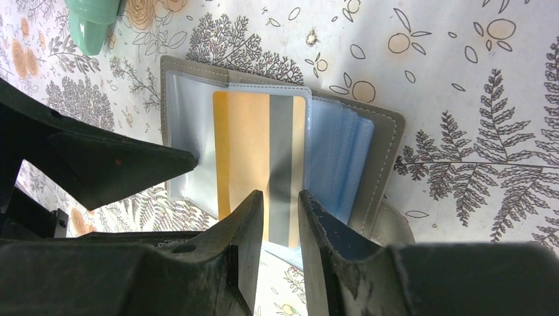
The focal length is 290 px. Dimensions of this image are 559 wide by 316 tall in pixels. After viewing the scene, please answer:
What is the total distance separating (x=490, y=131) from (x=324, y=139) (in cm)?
6.7

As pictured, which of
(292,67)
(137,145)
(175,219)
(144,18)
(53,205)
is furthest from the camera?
(53,205)

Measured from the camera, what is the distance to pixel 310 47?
139 millimetres

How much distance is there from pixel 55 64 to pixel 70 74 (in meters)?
0.03

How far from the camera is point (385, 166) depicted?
0.425 feet

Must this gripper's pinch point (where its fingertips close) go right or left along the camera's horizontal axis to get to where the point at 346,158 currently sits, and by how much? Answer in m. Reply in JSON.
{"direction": "right", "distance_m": 0.032}

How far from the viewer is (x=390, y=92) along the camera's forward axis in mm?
123

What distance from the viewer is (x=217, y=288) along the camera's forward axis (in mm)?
52

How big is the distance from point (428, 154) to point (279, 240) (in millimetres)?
97

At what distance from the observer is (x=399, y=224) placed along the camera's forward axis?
13.2 cm

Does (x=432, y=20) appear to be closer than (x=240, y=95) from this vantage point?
Yes

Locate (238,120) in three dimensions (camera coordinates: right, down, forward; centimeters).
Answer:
(-2.4, -2.2, 15.8)

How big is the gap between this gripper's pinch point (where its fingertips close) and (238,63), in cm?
8.1

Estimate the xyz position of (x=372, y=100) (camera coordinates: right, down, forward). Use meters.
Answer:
(0.041, -0.027, 0.128)

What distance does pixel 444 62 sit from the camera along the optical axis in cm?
11.0

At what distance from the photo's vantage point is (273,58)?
0.15 m

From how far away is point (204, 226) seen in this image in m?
0.22

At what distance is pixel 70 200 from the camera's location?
1.189 ft

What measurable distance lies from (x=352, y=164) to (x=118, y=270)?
4.62 inches

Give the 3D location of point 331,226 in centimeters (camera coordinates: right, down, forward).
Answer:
(1.6, 2.1, 9.2)

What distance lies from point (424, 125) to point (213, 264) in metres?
0.10

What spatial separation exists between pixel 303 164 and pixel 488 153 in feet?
0.26

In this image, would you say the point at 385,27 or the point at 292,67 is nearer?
the point at 385,27

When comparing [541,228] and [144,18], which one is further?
[144,18]

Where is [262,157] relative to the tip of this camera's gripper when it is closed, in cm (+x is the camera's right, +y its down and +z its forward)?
(-1.0, -2.1, 0.8)

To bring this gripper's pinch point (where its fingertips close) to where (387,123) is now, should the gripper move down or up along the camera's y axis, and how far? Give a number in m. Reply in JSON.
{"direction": "up", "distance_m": 0.035}

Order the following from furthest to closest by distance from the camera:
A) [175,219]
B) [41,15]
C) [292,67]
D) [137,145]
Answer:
[41,15] → [175,219] → [137,145] → [292,67]
